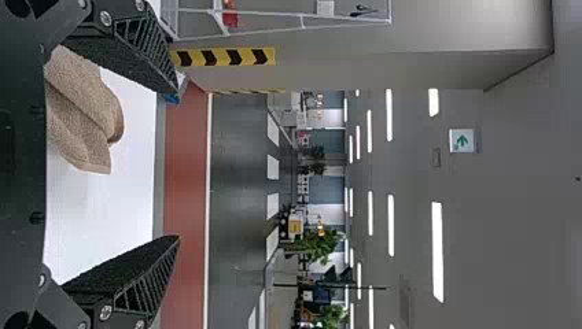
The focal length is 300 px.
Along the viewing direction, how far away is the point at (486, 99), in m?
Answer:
2.796 m or so.
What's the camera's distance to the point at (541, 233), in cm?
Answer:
About 211.2 cm.
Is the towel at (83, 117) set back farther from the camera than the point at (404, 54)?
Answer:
nope
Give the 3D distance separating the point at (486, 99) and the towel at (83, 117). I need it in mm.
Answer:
They're about 3261 mm apart.
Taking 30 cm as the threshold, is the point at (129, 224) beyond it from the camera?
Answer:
yep
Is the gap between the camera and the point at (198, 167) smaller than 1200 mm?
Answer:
nope
